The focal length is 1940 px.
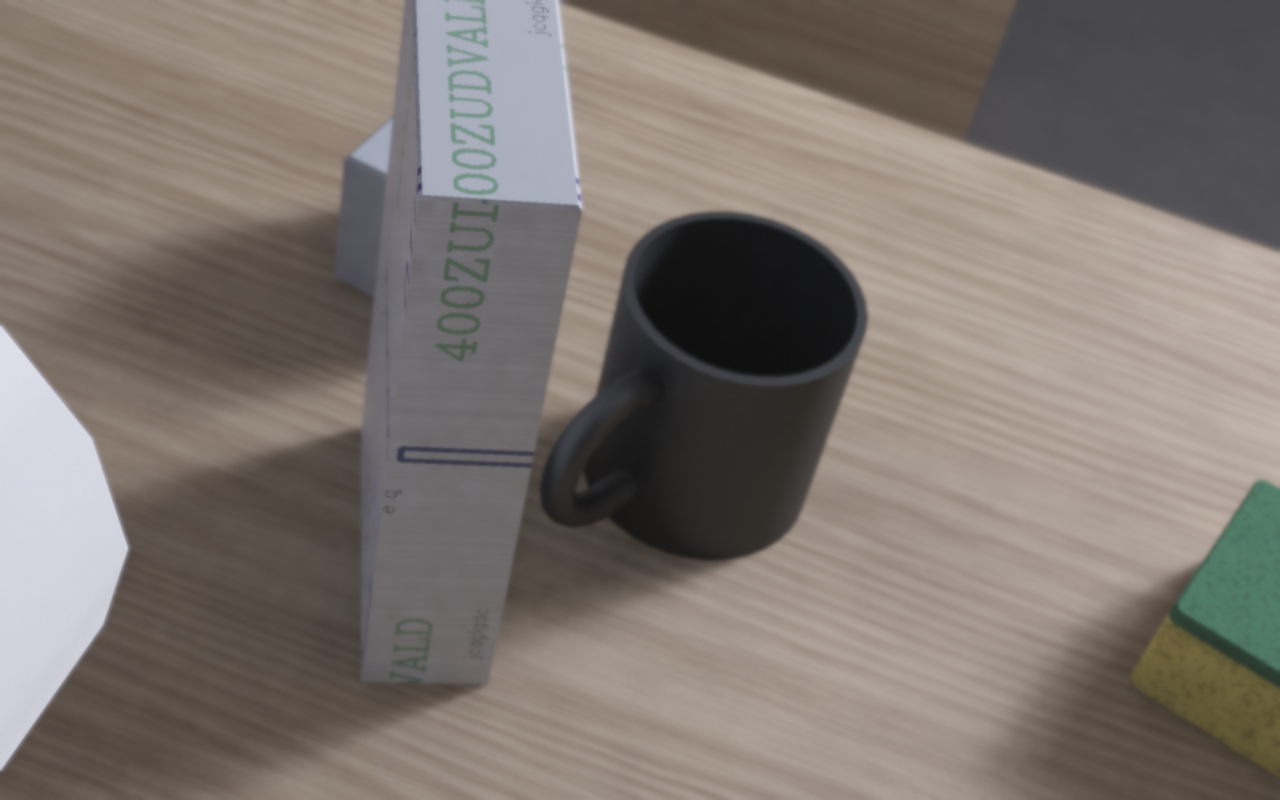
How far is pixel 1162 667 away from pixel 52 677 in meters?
0.349

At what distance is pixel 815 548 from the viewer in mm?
585

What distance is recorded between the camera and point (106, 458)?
56.2 cm

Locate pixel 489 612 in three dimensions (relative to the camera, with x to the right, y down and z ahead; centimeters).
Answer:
(-3.9, 5.5, 50.6)

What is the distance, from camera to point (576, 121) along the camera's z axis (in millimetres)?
706

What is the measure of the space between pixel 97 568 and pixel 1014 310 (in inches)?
17.04

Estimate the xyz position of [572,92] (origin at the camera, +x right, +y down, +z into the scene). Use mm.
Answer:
(-25, -113, 717)

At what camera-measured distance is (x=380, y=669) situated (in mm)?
520

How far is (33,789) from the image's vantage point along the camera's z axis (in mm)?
486

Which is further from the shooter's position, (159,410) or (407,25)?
(159,410)

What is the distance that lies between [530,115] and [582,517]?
15.3cm

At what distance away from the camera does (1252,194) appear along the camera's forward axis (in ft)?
6.089

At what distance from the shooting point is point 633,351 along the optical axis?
535 millimetres

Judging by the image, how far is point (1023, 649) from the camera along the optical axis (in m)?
0.572

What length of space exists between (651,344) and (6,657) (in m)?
0.265

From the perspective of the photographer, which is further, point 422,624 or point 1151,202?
point 1151,202

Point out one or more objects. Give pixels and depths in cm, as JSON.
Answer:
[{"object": "box", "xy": [462, 327], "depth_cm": 42.9}]

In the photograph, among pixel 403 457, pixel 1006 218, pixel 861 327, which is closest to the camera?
pixel 403 457
